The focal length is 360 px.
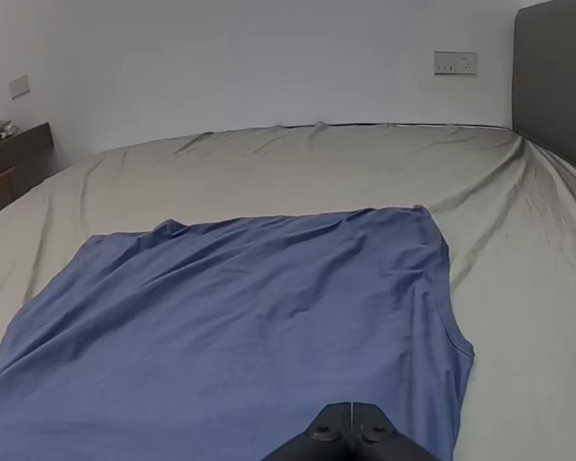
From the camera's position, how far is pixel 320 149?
111.2cm

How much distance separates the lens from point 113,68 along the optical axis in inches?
59.55

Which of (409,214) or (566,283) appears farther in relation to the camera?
(409,214)

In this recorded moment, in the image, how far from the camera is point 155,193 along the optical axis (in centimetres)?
94.7

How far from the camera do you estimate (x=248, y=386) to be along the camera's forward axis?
0.34m

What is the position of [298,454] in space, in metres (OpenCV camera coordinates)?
(0.001, 0.053, 0.077)

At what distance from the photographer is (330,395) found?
31.2 cm

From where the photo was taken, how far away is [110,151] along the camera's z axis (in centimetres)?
165.4

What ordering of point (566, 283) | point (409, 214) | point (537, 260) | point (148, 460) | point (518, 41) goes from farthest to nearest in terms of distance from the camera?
point (518, 41), point (409, 214), point (537, 260), point (566, 283), point (148, 460)

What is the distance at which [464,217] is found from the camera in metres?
0.59

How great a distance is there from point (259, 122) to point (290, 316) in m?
1.24

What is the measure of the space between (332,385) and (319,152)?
85.4 cm

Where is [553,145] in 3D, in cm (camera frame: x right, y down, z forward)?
(81.5, -28.7, 91.7)

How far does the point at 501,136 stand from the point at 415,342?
1.11 meters

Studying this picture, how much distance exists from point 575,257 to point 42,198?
1.52 meters

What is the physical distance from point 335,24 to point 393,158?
2.336ft

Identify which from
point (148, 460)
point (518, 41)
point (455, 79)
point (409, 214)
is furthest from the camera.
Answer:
point (455, 79)

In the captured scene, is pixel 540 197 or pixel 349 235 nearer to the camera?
pixel 349 235

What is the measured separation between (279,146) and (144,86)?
31.74 inches

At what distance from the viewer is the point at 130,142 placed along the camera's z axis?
167.2cm

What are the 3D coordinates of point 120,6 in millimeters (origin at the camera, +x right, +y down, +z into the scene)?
(-789, -1005, 1370)

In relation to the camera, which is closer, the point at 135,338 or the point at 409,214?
the point at 135,338

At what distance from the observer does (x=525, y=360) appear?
0.987 feet
